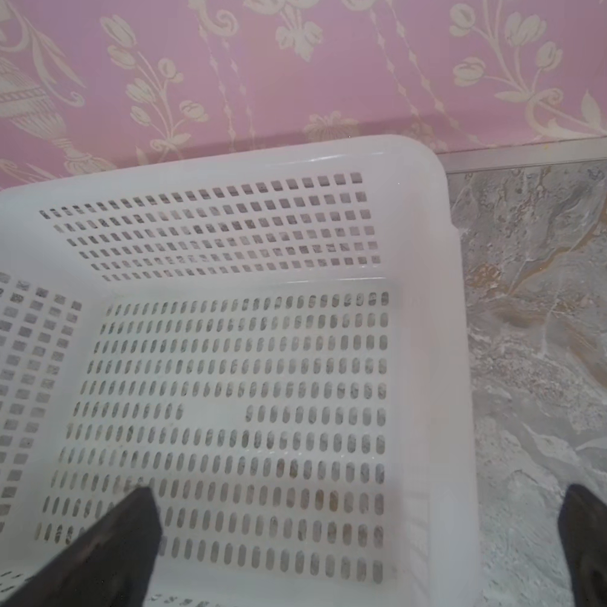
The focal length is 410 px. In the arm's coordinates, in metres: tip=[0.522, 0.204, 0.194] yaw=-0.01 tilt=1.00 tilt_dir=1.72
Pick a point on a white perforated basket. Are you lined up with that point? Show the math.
White perforated basket: pixel (212, 164)
Spot straight below the gripper: (424, 513)
Error right in the picture ≈ -0.108 m
Error up in the picture ≈ 0.186 m
Picture right, in the arm's axes = (cos(yaw), sin(yaw)) = (cos(-0.01), sin(-0.01)) = (1.000, -0.010)
Picture up, in the arm's axes = (-sin(yaw), cos(yaw)) = (0.010, 1.000)
Move = error right × picture right + error up × picture up = -0.108 × (1.000, -0.010) + 0.186 × (0.010, 1.000) = (-0.106, 0.187) m
Goal = tip + move = (0.522, 0.204) + (-0.106, 0.187) = (0.416, 0.391) m
Distance to move = √((-0.106)² + 0.187²) = 0.215 m
Lined up (within 0.02 m)? 0.215 ≥ 0.02, so no
